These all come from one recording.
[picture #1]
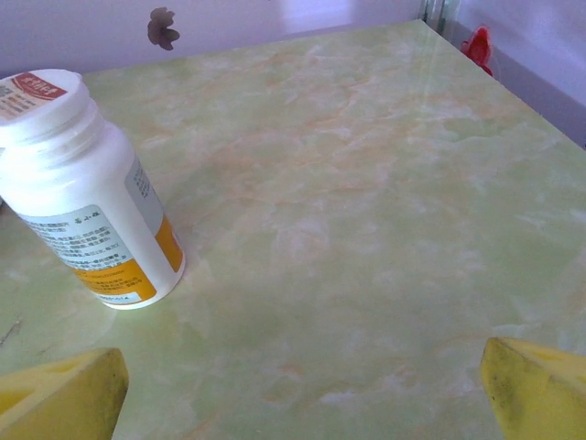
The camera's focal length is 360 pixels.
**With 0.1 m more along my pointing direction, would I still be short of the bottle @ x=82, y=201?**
No

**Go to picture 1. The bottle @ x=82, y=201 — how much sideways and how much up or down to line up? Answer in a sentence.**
Shift 0.078 m left and 0.025 m up.

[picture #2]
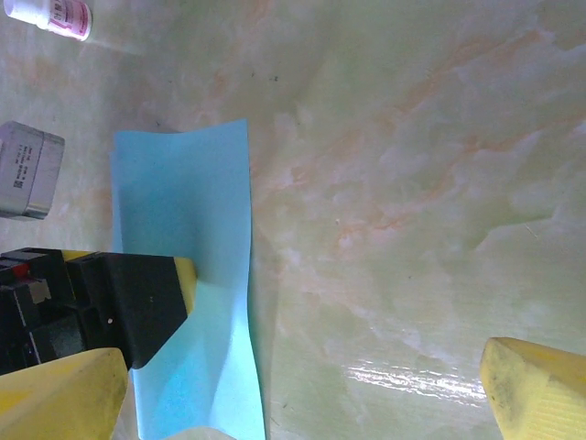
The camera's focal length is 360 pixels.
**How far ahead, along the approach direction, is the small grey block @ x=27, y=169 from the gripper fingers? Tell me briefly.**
Looks like 0.093 m.

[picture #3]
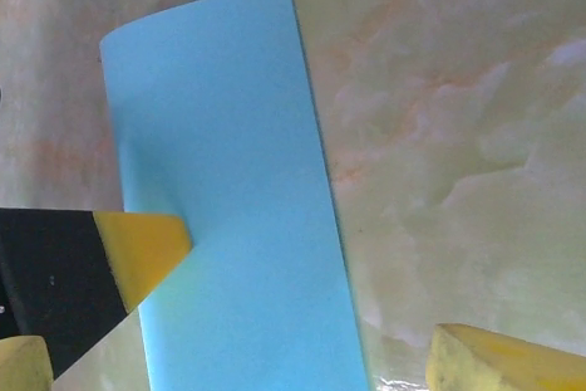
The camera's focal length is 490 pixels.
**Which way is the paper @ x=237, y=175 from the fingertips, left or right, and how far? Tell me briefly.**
Roughly 0.002 m right.

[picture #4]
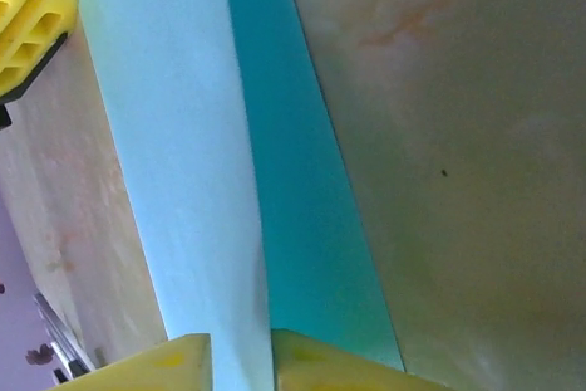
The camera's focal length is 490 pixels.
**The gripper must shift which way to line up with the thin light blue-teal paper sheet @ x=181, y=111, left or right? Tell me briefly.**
Going by the photo, left.

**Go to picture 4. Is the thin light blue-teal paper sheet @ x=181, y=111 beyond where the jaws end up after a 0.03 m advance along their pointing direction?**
Yes

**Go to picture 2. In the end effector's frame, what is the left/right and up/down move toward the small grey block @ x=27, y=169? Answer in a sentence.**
Move 0.128 m left and 0.024 m up to align with the small grey block @ x=27, y=169.

